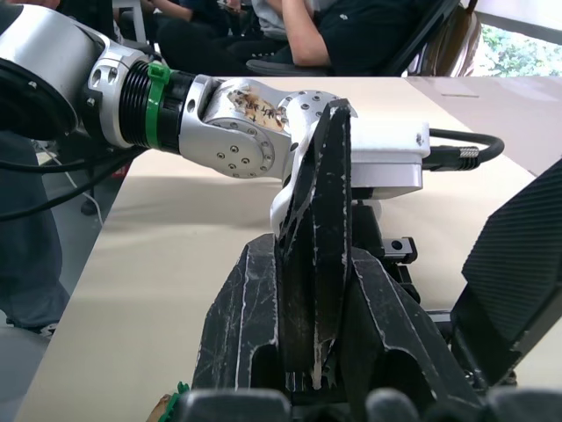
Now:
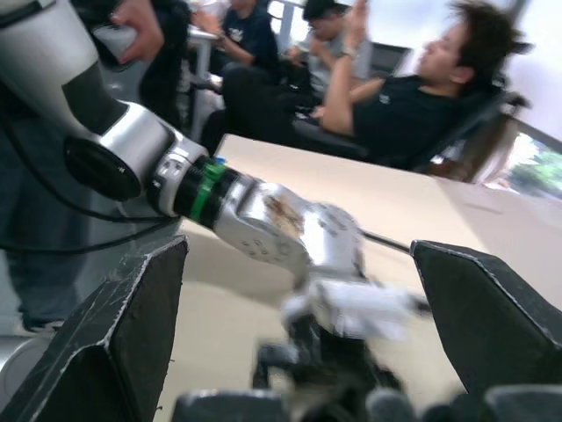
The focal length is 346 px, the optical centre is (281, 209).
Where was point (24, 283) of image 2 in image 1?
[3, 293]
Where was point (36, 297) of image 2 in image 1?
[20, 304]
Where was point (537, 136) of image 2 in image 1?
[501, 19]
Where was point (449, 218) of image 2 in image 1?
[429, 109]
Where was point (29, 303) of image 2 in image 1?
[15, 312]
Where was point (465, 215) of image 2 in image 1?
[445, 104]
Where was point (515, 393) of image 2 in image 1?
on the gripper
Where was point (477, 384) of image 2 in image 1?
on the gripper
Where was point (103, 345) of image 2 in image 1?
on the gripper
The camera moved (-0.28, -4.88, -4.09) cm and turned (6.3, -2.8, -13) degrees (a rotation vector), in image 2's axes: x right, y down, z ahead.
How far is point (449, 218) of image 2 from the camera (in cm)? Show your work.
Match in image 1: (429, 109)
Lens distortion: small
Corrected for the turn = (429, 109) rotated by (-6.3, 2.8, 13) degrees = (461, 184)
Shift in y = 184 − 218 = -34 px
Pixels from centre = 184 − 209 = -25 px
Depth = (focal length × move down − pixels from centre × move ahead) ÷ shift = (346 × (-4.88) − (-25) × (-4.09)) ÷ (-34) = (-1688.48 − 102.25) ÷ (-34) = -1790.73 ÷ (-34) = 52.7 cm
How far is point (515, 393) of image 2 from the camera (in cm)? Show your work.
Match in image 1: it moves with the camera, so can't triangulate
Depth ≈ 5.0 cm
